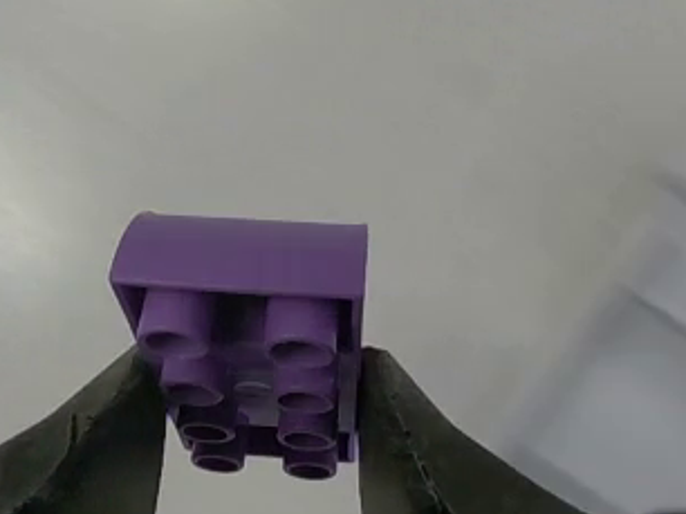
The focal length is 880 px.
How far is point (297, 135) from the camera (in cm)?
32.2
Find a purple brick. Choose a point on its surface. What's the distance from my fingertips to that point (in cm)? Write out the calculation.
Where the fingertips would meet: pixel (259, 365), depth: about 14.9 cm
Purple brick: pixel (240, 306), depth: about 12.4 cm
Ahead = object depth - fingertip depth = 12.4 - 14.9 = -2.5 cm
Right of the fingertips: about -0.2 cm
Down from the fingertips: about -1.1 cm
Distance = sqrt(ahead^2 + right^2 + down^2) = sqrt((-2.5)^2 + (-0.2)^2 + (-1.1)^2) = 2.7 cm
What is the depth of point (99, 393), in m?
0.12
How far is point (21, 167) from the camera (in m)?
0.33
